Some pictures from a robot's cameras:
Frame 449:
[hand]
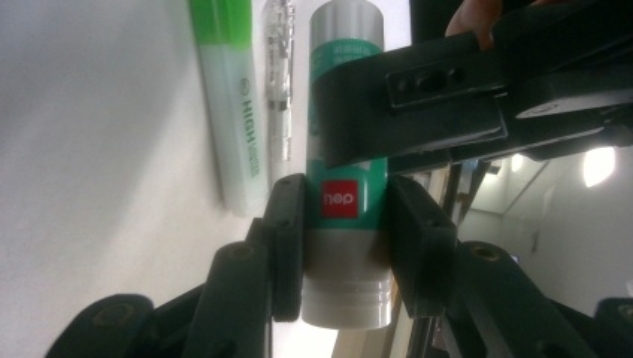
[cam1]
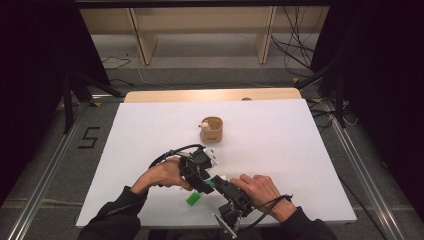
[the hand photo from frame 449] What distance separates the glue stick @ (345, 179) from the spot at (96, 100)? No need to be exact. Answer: About 8 cm.
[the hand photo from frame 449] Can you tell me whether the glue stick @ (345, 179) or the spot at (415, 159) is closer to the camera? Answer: The glue stick @ (345, 179).
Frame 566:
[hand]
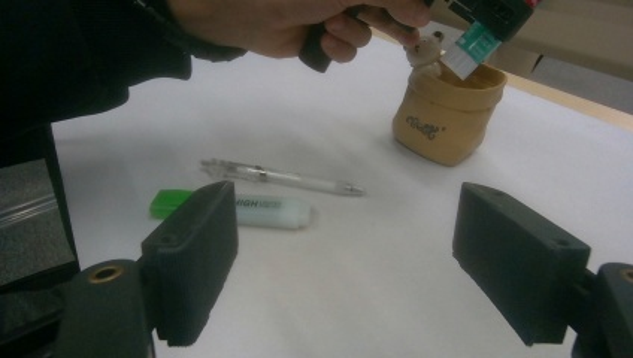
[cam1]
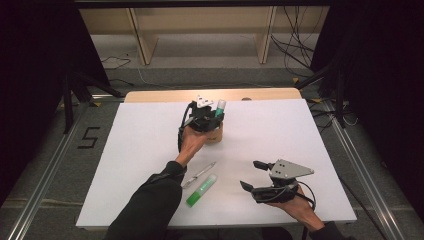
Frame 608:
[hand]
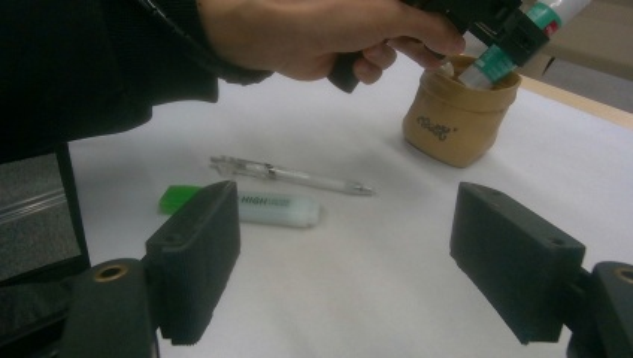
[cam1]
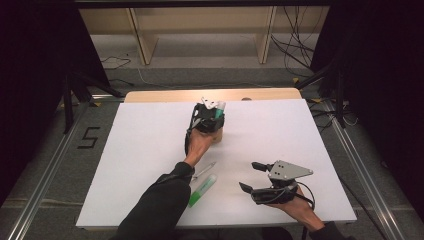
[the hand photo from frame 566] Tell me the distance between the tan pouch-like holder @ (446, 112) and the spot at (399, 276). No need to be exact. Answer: About 14 cm.
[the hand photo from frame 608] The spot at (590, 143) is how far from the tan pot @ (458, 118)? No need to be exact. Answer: About 17 cm.
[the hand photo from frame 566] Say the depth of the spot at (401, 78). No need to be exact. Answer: About 44 cm.
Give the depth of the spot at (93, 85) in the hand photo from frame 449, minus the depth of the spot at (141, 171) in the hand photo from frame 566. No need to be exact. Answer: -20 cm.
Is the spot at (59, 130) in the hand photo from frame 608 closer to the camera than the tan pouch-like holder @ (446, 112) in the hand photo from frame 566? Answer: Yes.
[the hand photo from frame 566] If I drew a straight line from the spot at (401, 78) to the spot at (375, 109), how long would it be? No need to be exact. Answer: About 10 cm.
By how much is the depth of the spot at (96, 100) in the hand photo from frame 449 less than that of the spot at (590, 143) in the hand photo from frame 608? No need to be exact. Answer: 23 cm.
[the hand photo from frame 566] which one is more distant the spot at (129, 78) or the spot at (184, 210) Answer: The spot at (129, 78).
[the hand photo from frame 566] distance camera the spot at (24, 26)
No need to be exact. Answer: About 19 cm.
